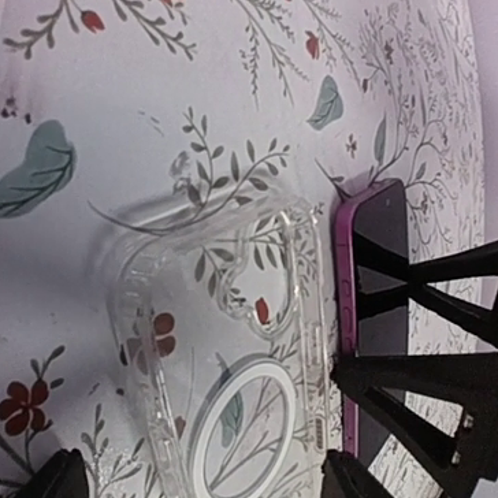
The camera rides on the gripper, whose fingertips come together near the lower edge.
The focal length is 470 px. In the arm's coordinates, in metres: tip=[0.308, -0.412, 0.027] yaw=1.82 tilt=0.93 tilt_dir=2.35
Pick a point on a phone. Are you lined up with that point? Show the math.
Phone: at (371, 236)
Where the gripper would land if lowered straight down: (133, 443)
Offset right in the picture ≈ 0.125 m
Offset up in the picture ≈ 0.050 m
Picture right, in the arm's axes = (cos(yaw), sin(yaw)) = (cos(1.82), sin(1.82)) = (-0.247, 0.969)
Picture up, in the arm's axes = (-sin(yaw), cos(yaw)) = (-0.969, -0.247)
Move = offset right × picture right + offset up × picture up = 0.125 × (-0.247, 0.969) + 0.050 × (-0.969, -0.247) = (-0.079, 0.109) m
New position = tip + move = (0.308, -0.412) + (-0.079, 0.109) = (0.229, -0.303) m
Distance to move = √((-0.079)² + 0.109²) = 0.135 m
Lined up (within 0.02 m)? 0.135 ≥ 0.02, so no
